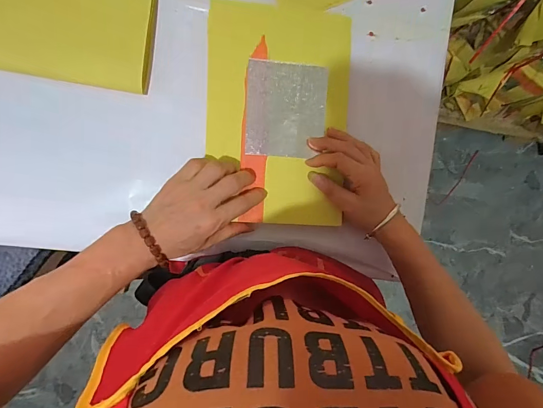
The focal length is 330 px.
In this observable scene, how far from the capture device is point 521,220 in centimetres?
134.7

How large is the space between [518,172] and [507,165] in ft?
0.246

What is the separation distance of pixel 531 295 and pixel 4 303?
1790 mm

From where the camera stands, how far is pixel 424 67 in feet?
1.322

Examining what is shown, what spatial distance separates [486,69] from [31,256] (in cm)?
109.9

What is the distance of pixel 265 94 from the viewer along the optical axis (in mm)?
383

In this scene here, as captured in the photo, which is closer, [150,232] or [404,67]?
[150,232]

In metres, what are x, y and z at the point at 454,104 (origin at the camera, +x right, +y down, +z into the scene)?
(0.681, -0.369, 1.174)

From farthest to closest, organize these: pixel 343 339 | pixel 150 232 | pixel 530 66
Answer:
pixel 530 66 → pixel 150 232 → pixel 343 339

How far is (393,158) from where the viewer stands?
16.36 inches

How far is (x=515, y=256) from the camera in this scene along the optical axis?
1.354 m

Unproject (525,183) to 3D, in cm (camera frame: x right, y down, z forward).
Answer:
(112.9, -8.9, 136.2)

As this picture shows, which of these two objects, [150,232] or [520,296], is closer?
[150,232]

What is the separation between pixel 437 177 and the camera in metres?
1.357

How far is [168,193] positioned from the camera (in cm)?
33.9

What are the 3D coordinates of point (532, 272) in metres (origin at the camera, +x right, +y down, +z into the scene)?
(1.175, 0.309, 1.357)

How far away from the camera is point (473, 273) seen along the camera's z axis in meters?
1.364

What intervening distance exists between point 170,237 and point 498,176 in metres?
1.494

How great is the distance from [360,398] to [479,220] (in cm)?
150.2

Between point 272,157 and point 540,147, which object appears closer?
point 272,157

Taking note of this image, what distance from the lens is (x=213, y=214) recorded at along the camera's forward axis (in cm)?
33.1

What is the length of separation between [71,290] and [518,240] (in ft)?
5.435

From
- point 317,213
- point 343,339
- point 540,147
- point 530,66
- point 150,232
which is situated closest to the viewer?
point 343,339
